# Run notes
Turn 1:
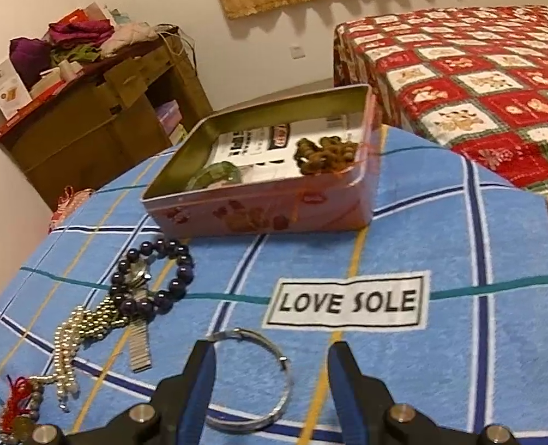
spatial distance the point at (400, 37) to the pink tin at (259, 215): 70.6 centimeters.
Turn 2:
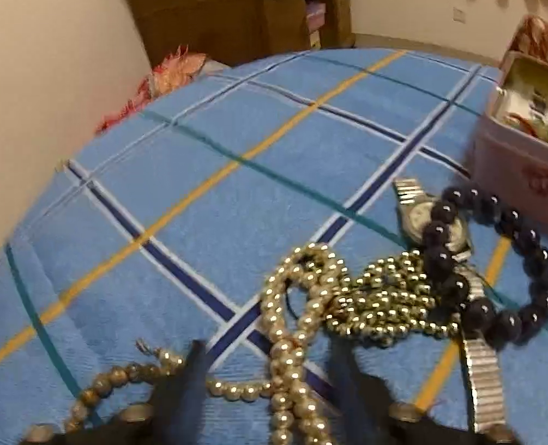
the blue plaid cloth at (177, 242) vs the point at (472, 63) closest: The blue plaid cloth at (177, 242).
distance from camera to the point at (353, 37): 183.4 centimeters.
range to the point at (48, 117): 87.9 centimeters.
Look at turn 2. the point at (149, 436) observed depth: 6.2 centimeters.
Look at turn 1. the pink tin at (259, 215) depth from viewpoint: 24.9 centimeters.
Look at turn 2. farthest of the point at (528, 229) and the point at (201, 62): The point at (201, 62).
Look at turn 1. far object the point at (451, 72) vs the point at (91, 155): The point at (91, 155).
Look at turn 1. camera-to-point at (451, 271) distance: 16.3 centimeters.
